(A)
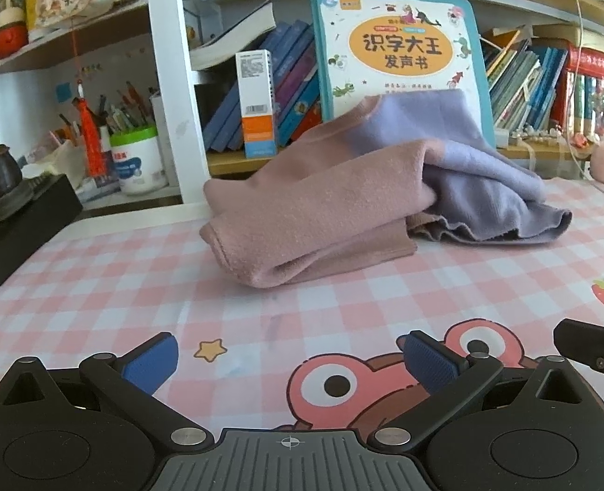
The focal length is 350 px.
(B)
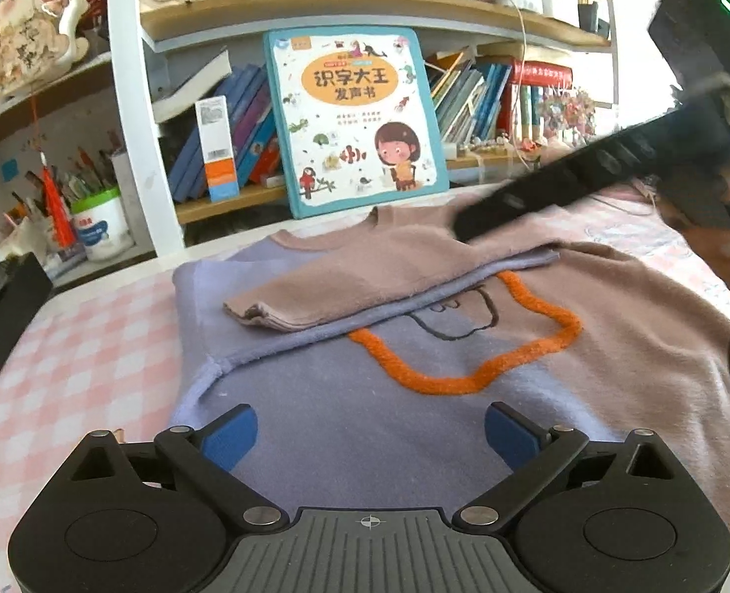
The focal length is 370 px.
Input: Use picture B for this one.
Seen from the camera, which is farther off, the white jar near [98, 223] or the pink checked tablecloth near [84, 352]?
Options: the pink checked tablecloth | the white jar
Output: the white jar
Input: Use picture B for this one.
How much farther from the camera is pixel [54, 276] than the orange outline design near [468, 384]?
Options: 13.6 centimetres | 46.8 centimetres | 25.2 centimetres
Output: 25.2 centimetres
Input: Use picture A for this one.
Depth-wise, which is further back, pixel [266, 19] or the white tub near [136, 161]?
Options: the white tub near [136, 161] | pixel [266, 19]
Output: the white tub near [136, 161]
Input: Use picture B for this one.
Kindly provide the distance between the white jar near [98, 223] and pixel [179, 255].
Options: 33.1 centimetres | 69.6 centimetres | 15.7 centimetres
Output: 15.7 centimetres
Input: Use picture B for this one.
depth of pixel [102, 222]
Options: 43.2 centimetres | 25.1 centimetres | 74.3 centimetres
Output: 43.2 centimetres
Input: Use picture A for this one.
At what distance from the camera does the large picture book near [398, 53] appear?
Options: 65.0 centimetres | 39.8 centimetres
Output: 39.8 centimetres
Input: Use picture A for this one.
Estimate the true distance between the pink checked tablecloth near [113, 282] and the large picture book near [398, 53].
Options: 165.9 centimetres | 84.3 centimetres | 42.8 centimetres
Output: 42.8 centimetres
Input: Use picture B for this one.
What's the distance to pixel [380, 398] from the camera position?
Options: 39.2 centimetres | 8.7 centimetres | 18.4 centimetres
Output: 18.4 centimetres
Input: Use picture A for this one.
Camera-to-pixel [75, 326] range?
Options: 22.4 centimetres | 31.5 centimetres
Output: 22.4 centimetres
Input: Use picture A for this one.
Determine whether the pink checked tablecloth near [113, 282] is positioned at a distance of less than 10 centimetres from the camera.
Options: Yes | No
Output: No
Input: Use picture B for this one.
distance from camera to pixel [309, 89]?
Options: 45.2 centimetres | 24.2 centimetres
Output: 45.2 centimetres
